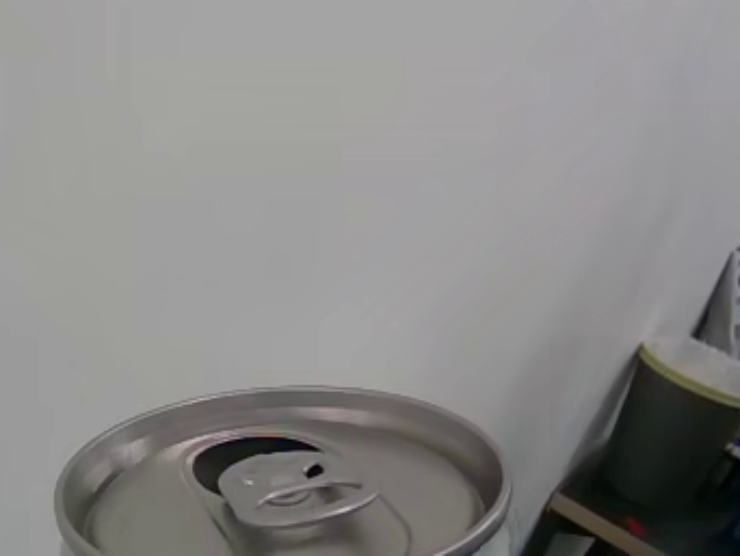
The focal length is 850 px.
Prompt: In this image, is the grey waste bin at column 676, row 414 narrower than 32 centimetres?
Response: yes

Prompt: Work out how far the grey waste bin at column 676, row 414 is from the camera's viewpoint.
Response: 136 centimetres

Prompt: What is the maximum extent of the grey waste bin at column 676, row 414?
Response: 28 centimetres

